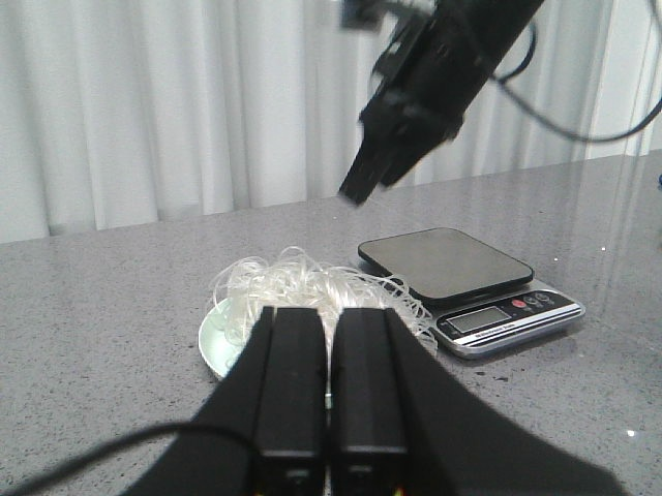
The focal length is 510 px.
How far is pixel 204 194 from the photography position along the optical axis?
2.508ft

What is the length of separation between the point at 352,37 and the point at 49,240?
1.711 feet

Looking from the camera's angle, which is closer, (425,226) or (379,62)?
(379,62)

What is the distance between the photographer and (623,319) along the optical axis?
1.580 feet

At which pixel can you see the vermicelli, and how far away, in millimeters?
(311,285), 420 millimeters

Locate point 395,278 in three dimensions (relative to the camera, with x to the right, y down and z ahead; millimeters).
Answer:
(61, 51, 483)

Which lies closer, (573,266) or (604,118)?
(573,266)

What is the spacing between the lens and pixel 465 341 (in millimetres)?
411

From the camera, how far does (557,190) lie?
2.913 feet

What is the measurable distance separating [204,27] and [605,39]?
2.684 ft

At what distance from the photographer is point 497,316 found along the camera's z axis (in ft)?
1.459

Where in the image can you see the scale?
(446, 262)

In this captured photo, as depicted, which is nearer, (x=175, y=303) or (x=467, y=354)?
(x=467, y=354)

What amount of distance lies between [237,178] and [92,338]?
0.394m

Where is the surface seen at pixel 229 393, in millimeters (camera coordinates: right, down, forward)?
(-16, 27, 82)

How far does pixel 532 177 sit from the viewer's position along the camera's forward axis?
96.9 cm

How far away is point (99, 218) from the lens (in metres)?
0.701

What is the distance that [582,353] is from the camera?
0.431 meters

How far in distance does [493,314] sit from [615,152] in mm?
882
